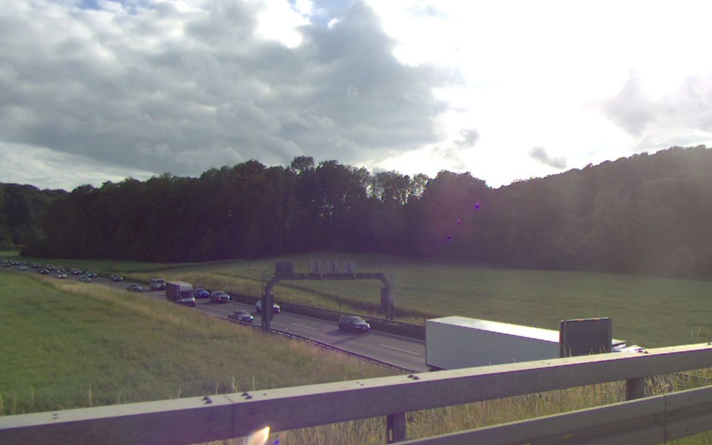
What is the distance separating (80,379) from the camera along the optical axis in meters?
27.5

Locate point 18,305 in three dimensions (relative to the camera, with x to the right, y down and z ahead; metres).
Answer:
(-34.37, 8.32, 62.65)

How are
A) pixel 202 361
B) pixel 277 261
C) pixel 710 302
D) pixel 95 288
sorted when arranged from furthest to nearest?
pixel 95 288 → pixel 710 302 → pixel 277 261 → pixel 202 361

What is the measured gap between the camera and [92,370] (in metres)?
30.3

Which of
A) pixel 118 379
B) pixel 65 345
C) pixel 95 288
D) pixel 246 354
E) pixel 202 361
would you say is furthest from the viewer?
pixel 95 288

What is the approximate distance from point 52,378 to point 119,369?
2.95m

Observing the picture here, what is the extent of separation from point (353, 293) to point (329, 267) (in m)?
21.3

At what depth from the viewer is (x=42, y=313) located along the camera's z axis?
55.7 m

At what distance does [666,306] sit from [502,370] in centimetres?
4114

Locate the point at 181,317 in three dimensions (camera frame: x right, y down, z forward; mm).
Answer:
(-14759, 7852, 50323)

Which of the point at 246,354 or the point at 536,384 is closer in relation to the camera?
the point at 536,384

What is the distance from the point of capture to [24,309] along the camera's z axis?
5963cm

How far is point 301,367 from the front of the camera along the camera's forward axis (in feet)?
101

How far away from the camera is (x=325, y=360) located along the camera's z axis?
33.9 meters

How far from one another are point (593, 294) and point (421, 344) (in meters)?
42.2

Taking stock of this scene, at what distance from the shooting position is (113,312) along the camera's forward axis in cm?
5581

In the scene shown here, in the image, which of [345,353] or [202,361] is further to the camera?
[345,353]

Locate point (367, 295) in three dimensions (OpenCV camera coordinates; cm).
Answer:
(157, 902, 7387)

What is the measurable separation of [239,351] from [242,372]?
8.25 metres

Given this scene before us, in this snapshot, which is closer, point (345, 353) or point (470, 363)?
point (470, 363)

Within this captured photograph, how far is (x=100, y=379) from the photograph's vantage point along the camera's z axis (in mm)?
28005

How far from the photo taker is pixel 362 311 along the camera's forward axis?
6287 cm

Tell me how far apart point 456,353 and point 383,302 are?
25994mm
